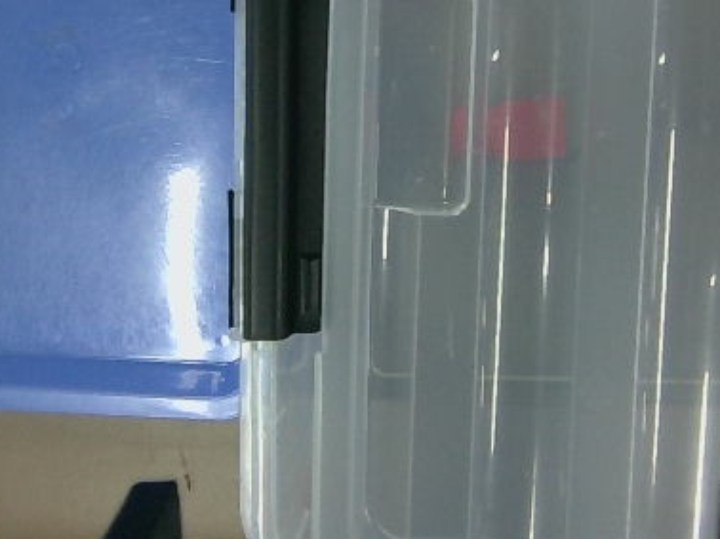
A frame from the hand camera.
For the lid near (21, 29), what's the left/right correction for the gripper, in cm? 21.8 cm left
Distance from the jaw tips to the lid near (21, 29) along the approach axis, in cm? 34.7 cm
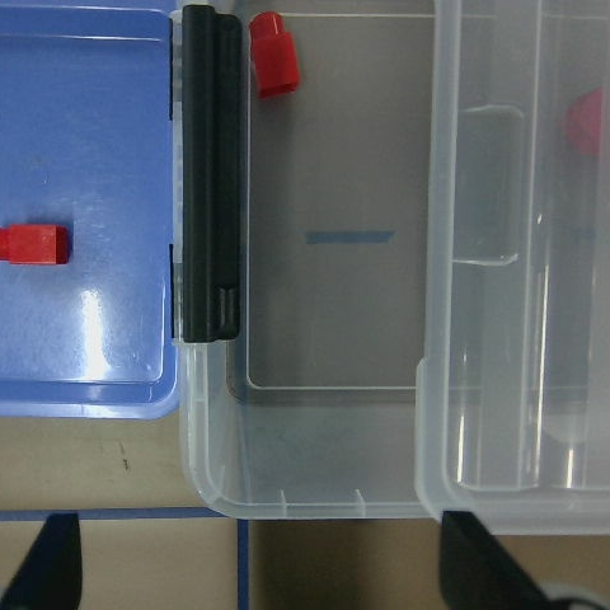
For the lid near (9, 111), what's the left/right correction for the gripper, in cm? 18.4 cm left
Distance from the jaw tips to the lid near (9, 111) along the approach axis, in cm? 34.3 cm
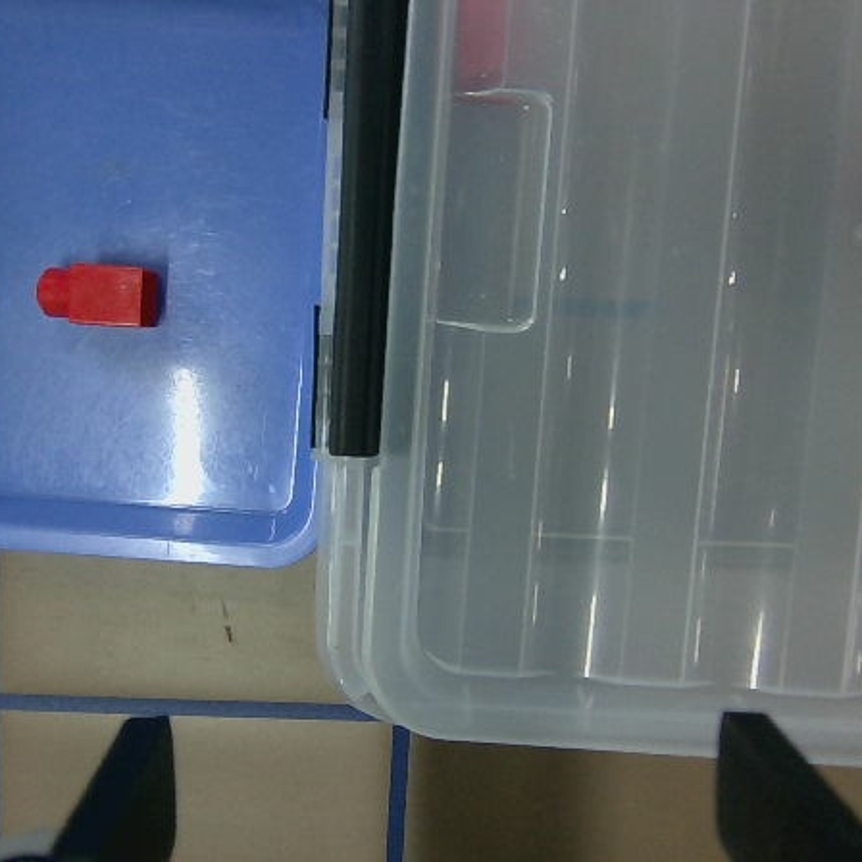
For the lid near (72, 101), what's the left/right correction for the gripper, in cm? 18.0 cm left
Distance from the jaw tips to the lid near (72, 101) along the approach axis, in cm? 34.2 cm
